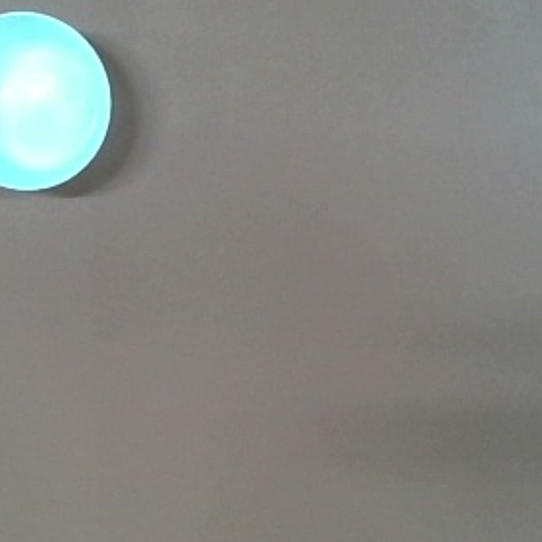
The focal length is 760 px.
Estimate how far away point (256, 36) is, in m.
0.547
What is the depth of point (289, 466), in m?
0.601
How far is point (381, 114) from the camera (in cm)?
55.2
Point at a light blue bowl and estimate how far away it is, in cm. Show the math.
Pixel: (22, 91)
Opposite edges: (25, 12), (25, 189)
Span in the image = 189 - 12 = 177 px
True span ≈ 12.0 cm
Depth = focal length · true span / span in the image = 760 · 12.0 / 177 = 51.5 cm
